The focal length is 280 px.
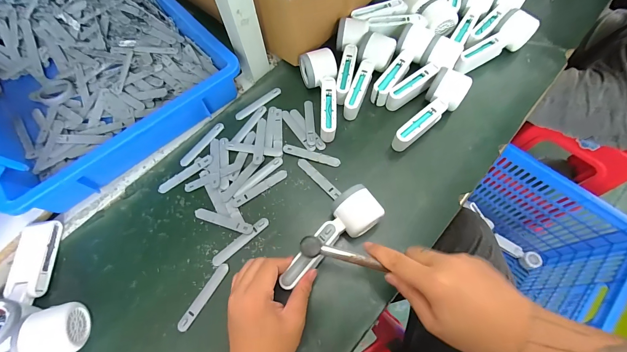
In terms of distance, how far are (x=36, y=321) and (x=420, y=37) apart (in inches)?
27.60

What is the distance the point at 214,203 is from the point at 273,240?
0.362 feet

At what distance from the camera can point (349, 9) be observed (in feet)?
1.791

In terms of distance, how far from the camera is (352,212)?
38.4cm

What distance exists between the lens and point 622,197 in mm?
1198

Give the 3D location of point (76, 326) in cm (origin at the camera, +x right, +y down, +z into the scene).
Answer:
(-29.9, 19.1, 35.9)

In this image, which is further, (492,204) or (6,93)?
(492,204)

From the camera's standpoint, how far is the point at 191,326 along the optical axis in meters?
0.377

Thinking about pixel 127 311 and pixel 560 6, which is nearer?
pixel 127 311

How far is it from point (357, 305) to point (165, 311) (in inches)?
10.22

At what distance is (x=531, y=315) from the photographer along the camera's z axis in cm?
25.1

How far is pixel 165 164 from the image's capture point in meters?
0.478

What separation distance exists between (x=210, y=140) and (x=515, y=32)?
582 mm

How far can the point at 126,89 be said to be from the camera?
20.06 inches

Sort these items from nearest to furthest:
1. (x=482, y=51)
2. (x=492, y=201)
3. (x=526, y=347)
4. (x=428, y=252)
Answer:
(x=526, y=347) → (x=428, y=252) → (x=482, y=51) → (x=492, y=201)

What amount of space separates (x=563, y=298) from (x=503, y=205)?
31.9 cm

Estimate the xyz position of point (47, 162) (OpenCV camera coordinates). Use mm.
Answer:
(-435, -22, 463)

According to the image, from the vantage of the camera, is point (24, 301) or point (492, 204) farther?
point (492, 204)

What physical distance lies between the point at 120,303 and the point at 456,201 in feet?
1.655

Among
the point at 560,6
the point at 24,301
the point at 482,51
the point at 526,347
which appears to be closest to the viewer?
the point at 526,347

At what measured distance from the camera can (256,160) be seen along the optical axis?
457 mm

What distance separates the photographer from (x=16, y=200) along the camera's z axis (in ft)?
1.219

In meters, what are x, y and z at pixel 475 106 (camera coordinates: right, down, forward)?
(0.285, -0.122, 0.499)
